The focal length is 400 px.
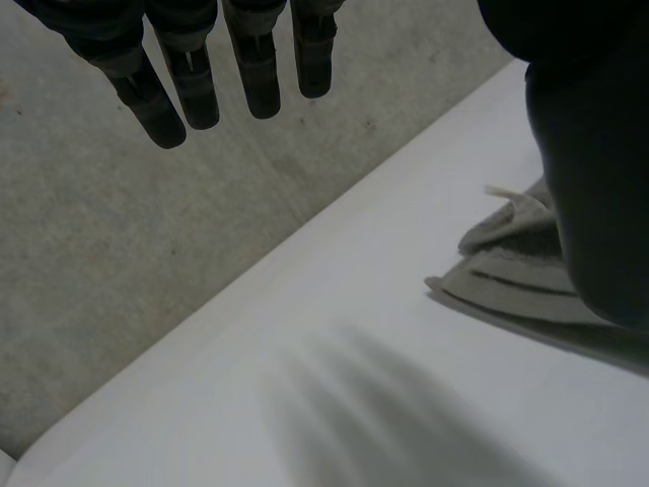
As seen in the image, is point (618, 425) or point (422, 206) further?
point (422, 206)

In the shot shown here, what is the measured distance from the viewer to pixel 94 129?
0.571 m

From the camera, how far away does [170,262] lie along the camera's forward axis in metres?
0.638

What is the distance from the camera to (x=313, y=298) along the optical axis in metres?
0.471

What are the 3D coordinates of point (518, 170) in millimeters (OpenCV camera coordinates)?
(253, -100, 519)

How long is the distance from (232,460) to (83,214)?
1.431ft

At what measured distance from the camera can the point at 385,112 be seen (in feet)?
2.510

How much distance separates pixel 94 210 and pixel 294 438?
0.463 m

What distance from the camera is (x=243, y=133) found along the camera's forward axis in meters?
0.661

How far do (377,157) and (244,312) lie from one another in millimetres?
405

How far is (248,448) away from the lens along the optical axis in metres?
0.330

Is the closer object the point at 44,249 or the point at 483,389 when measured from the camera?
the point at 483,389

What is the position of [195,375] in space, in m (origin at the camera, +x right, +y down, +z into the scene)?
(-0.152, 0.151, 0.464)

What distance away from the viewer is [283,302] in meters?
0.500

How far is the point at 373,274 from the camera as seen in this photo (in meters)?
0.457

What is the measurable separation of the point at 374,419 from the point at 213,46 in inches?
23.29

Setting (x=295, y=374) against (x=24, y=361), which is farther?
(x=24, y=361)

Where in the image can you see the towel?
(517, 275)
